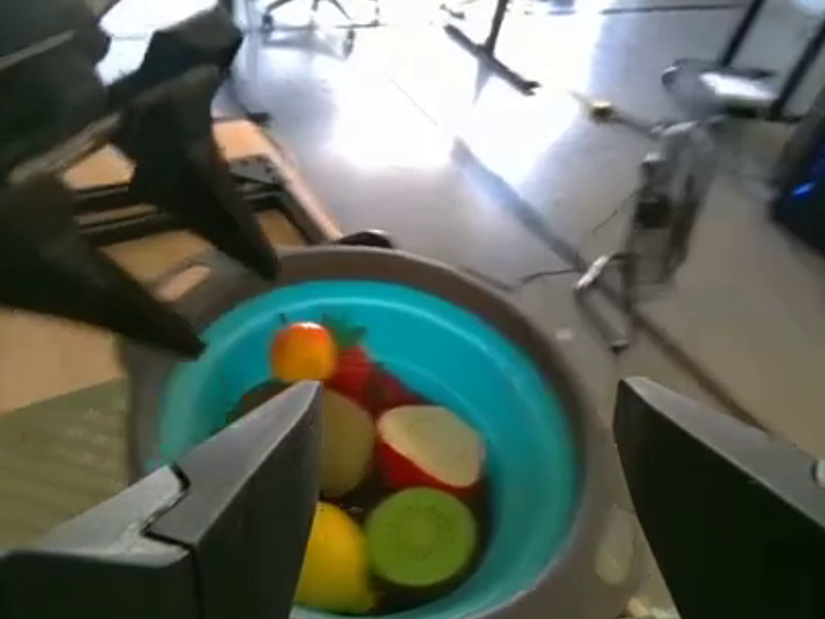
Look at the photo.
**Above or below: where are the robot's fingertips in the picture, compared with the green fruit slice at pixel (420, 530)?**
above

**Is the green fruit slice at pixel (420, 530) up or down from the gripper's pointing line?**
down

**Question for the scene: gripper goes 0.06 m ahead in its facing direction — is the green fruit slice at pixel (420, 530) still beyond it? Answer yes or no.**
yes

